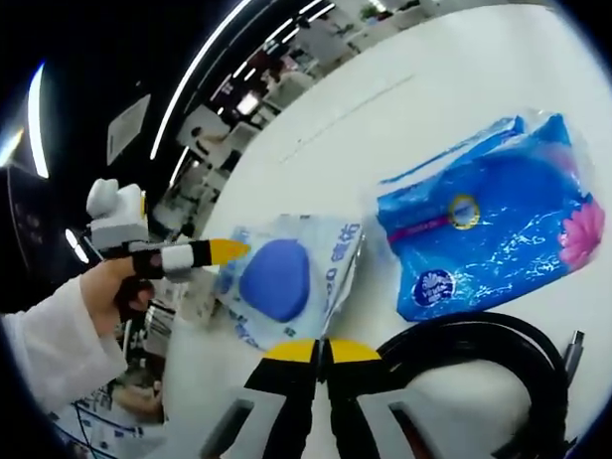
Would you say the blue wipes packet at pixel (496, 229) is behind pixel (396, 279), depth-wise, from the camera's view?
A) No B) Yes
A
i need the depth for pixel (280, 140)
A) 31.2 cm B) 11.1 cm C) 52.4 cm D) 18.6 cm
C
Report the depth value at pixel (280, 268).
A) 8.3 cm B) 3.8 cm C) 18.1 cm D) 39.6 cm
C
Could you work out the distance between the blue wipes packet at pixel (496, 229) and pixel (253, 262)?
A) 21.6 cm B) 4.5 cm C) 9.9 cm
A
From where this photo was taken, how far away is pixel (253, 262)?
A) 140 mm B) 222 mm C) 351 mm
B
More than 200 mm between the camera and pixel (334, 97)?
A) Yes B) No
A
